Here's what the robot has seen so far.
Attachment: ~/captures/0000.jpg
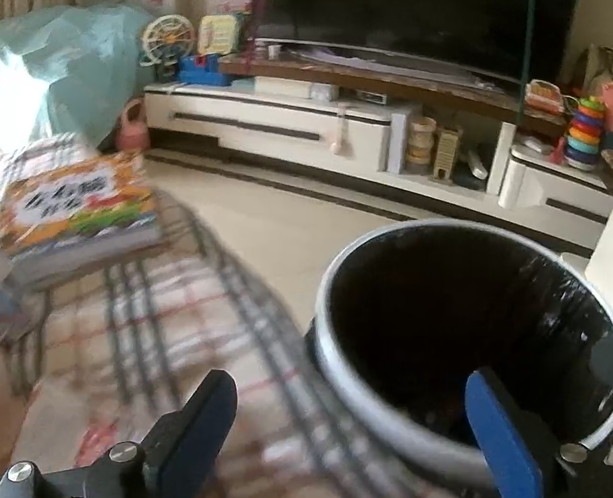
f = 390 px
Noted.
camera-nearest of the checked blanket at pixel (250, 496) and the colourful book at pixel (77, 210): The checked blanket.
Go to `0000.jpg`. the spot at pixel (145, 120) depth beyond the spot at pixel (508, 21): 70.5 cm.
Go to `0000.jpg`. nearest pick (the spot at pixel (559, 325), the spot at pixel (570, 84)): The spot at pixel (559, 325).
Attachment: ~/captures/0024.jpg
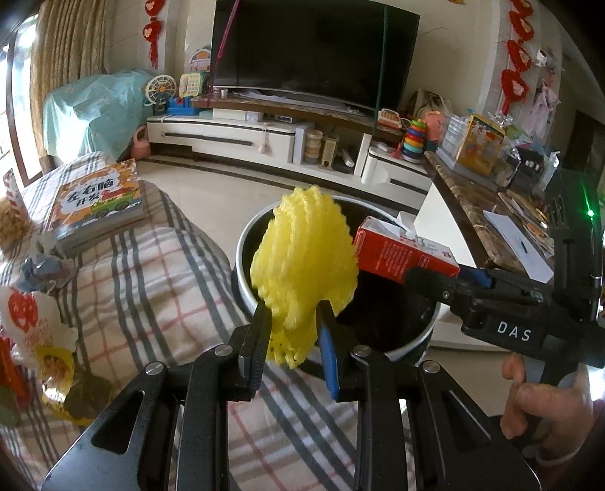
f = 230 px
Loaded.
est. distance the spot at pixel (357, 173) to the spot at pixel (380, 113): 38.0 cm.
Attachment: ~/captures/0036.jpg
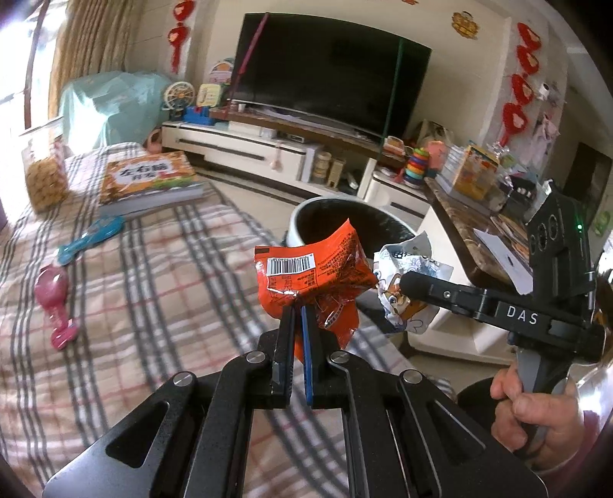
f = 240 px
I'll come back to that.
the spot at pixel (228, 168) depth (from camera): 150.0 cm.
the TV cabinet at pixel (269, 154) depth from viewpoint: 134.0 cm.
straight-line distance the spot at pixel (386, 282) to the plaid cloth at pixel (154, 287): 20.4 cm.
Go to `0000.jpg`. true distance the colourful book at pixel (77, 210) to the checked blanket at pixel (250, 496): 26.9 cm.
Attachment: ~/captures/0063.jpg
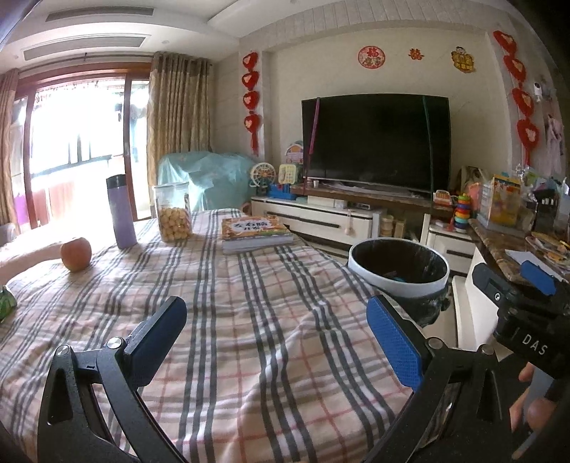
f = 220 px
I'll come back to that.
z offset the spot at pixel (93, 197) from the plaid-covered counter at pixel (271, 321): 247.0 cm.
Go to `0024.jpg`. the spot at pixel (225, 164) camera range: 140.9 cm.
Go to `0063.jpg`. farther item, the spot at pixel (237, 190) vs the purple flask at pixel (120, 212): The spot at pixel (237, 190).
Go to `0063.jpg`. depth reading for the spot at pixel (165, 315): 8.5 cm.
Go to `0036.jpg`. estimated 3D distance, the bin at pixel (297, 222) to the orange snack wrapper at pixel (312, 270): 17.4 cm.
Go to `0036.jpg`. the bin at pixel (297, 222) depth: 29.4 cm.
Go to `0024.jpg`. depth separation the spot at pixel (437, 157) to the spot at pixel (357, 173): 48.1 cm.
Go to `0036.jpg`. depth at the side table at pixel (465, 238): 54.8 cm.
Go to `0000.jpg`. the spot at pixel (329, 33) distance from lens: 135.0 cm.
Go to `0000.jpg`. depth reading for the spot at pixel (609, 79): 98.5 cm.
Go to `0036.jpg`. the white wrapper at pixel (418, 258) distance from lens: 17.0 cm.
